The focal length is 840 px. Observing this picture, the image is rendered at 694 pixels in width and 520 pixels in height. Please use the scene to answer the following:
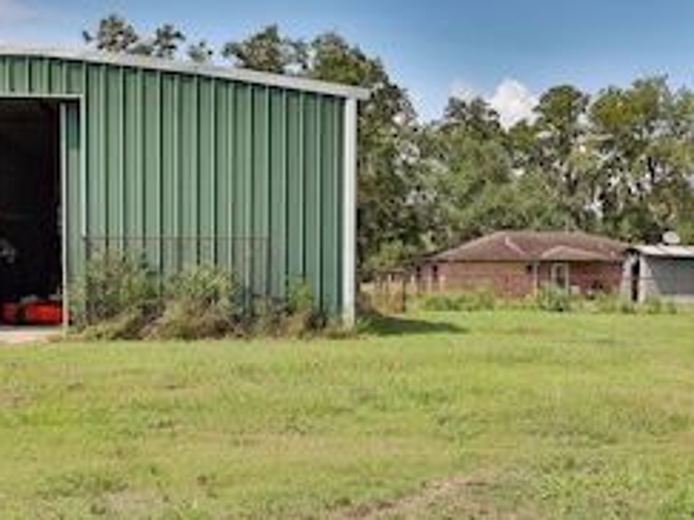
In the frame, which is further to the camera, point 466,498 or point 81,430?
point 81,430

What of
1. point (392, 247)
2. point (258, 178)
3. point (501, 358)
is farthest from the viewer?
point (392, 247)

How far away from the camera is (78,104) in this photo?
12979 mm

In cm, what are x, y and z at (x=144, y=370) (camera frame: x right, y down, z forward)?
(-215, 119, 889)

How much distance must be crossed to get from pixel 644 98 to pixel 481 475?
54.0 metres

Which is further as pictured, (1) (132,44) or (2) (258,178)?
(1) (132,44)

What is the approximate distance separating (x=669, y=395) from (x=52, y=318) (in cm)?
1155

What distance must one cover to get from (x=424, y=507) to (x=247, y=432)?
217cm

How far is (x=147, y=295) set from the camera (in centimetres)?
1259

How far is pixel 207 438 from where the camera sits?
5.91 meters

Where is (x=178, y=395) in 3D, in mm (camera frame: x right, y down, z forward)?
(-1498, 1225, 7447)

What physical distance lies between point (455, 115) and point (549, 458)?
5784 cm

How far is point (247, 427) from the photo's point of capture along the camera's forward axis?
20.7ft

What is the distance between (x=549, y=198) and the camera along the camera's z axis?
5120 cm

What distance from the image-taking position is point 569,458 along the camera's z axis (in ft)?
17.5

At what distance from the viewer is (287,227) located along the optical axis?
13.4 meters

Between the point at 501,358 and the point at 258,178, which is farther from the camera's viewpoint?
the point at 258,178

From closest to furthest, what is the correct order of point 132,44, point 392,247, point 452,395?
1. point 452,395
2. point 132,44
3. point 392,247

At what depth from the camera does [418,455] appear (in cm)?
538

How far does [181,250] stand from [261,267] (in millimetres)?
1255

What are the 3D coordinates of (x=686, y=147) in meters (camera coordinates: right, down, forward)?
(21.40, -6.97, 52.98)

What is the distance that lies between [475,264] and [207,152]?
26.7 metres

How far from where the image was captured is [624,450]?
5.63 meters
